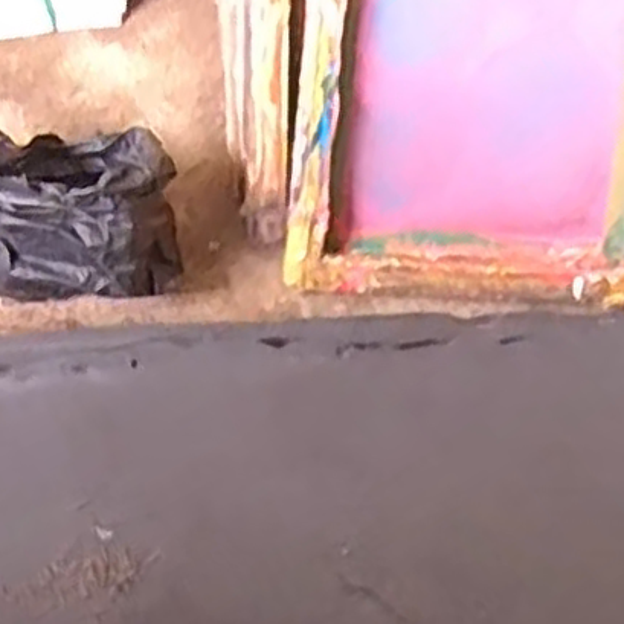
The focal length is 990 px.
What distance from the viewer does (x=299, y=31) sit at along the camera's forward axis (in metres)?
0.710

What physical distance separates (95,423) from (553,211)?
1.282 feet

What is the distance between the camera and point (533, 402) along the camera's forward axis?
0.678 meters

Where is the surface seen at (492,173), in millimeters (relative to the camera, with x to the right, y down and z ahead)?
(136, -108, 786)

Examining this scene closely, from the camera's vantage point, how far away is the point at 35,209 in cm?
66.6

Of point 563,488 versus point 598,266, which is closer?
point 563,488

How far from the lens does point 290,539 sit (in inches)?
24.70

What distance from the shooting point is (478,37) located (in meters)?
0.734

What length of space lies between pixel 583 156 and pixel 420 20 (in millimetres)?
165

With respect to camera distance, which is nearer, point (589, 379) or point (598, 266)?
point (589, 379)

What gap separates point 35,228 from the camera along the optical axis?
0.682 m

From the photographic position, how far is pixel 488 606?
62.6 centimetres

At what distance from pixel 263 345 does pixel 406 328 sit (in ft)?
0.315

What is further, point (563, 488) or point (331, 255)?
point (331, 255)

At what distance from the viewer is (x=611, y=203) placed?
793 millimetres

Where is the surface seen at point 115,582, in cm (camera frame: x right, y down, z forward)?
(-11.7, 15.7, 60.2)

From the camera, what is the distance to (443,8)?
0.720 metres

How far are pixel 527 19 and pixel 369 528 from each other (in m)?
0.374

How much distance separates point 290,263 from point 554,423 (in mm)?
221

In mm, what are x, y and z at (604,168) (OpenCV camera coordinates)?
(217, -111, 784)

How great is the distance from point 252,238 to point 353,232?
0.261 ft
